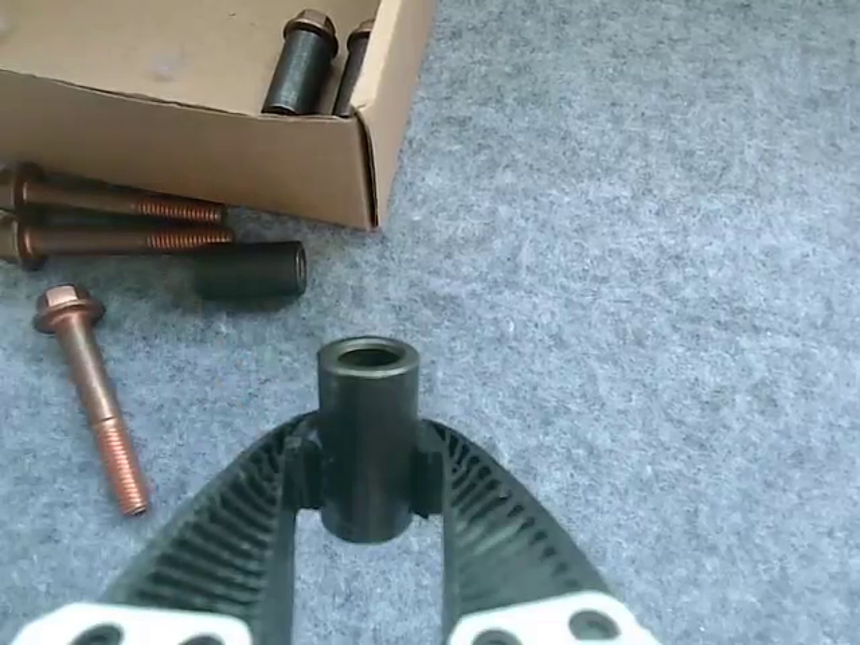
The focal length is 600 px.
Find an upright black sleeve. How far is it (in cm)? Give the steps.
Position in the image: (367, 433)
Opposite edges: (320, 440), (417, 440)
Span in pixels = 417 - 320 = 97 px
Actual span ≈ 1.8 cm
Distance from the camera = focal length × actual span / span in pixels = 600 × 1.8 / 97 = 11.1 cm
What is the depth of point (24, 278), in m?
0.21
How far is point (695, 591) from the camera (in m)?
0.18
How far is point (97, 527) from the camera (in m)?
0.19
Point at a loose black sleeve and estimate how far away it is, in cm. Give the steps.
Position in the image: (249, 272)
Opposite edges: (248, 243), (250, 299)
Span in pixels = √((250 - 248)² + (299 - 243)²) = 56 px
Actual span ≈ 1.8 cm
Distance from the camera = focal length × actual span / span in pixels = 600 × 1.8 / 56 = 19.3 cm
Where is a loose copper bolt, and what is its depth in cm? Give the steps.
Position in the image: (96, 380)
Opposite edges: (55, 288), (144, 482)
Span in pixels = √((144 - 55)² + (482 - 288)²) = 213 px
Actual span ≈ 6.9 cm
Distance from the camera = focal length × actual span / span in pixels = 600 × 6.9 / 213 = 19.4 cm
